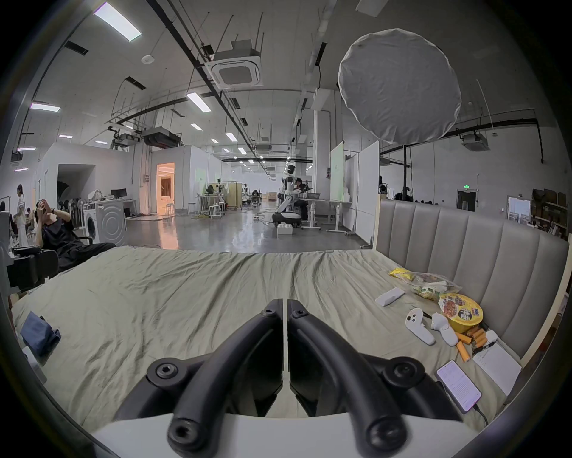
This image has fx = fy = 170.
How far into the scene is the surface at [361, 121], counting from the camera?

~3.1 feet.

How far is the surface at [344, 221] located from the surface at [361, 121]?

~10.8 feet.

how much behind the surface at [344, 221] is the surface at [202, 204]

~6.6 feet.

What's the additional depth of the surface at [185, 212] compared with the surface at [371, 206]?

~11.3 feet.

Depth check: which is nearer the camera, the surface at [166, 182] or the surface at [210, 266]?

The surface at [210, 266].

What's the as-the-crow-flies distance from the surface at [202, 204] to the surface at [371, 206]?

~19.4 feet.

